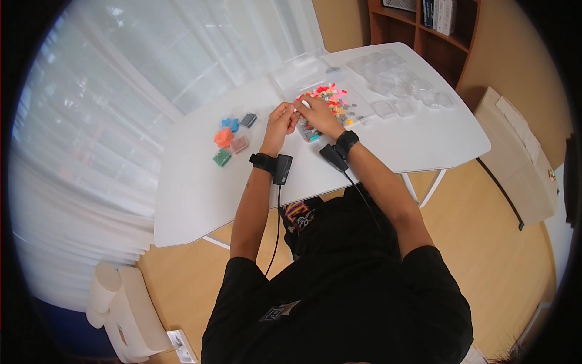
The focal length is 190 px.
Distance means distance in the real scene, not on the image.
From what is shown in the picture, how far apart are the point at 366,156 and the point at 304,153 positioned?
0.544 feet

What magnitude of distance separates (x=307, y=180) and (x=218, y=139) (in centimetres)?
30.9

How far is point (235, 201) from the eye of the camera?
496 millimetres

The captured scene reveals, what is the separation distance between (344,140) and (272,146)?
164 millimetres

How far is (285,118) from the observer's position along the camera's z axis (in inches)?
16.63

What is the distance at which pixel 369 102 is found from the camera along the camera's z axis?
464mm

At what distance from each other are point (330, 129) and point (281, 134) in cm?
11.5

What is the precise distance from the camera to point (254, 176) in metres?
0.416

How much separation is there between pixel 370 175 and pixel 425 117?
0.282 m

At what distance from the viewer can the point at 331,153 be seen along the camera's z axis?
1.315 feet

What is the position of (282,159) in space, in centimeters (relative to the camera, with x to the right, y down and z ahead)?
(-2.7, -4.8, 42.0)

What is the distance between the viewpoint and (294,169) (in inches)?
18.25

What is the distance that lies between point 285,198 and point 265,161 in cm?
10.0

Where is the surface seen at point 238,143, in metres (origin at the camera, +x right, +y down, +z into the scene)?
(-0.166, -0.111, 0.534)

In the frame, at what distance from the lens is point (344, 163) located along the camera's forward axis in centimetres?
39.7

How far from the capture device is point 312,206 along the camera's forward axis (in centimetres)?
60.3

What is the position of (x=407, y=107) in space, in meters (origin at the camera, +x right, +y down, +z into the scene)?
(0.323, -0.207, 0.430)

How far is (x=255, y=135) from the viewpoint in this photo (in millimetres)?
541
